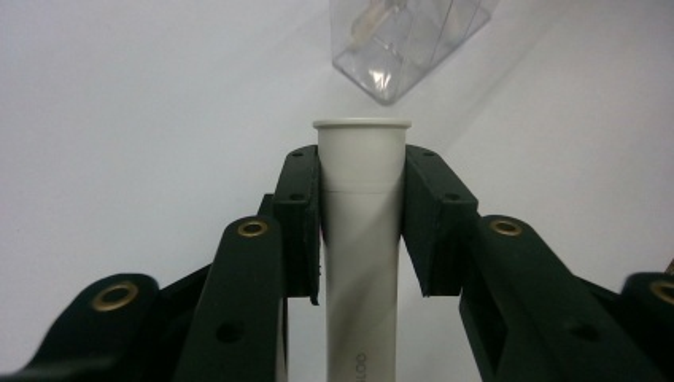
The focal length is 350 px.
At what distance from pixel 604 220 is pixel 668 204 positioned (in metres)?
0.043

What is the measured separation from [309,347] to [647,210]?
0.223 m

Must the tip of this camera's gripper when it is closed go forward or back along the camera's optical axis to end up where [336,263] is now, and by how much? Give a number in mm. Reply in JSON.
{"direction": "back", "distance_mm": 24}

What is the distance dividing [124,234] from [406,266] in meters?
0.174

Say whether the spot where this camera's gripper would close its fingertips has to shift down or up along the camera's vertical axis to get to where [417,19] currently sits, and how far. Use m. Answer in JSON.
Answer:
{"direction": "up", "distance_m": 0.095}

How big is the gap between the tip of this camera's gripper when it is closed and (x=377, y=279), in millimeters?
31

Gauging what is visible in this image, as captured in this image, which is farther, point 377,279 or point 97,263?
point 97,263

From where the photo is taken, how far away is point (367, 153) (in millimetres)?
79

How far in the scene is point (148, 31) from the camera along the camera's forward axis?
276mm

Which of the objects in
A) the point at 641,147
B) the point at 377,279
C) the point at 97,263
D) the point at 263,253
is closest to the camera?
the point at 263,253

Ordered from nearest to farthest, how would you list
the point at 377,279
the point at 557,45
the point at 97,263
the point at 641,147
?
the point at 377,279
the point at 97,263
the point at 641,147
the point at 557,45

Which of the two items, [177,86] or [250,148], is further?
[177,86]

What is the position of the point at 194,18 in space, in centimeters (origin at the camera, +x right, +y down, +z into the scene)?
(-11.7, -14.1, 28.1)

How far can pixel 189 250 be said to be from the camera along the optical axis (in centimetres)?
20.9

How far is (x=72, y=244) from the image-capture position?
211mm

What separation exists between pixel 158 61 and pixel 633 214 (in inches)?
13.64

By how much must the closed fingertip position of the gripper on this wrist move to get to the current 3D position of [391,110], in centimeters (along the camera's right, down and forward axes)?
(2.9, -5.9, 13.3)

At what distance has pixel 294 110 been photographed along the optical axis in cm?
24.6

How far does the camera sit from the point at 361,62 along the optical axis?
0.826 feet

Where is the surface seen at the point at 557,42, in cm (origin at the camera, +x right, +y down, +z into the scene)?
(17.1, -11.6, 26.6)

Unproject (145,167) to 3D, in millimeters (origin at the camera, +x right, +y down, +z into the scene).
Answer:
(-129, -16, 230)

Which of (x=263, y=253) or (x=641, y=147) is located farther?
(x=641, y=147)

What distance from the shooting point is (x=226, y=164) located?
230 millimetres

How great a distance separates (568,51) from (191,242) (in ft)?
0.998

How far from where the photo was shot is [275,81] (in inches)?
10.05

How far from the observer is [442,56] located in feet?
0.833

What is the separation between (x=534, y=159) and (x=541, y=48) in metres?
0.099
